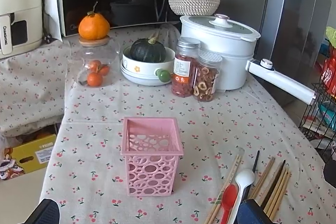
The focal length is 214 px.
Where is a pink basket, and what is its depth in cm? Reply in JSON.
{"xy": [151, 161], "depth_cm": 27.5}
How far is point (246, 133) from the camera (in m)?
0.462
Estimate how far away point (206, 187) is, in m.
0.347
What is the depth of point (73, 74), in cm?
60.8
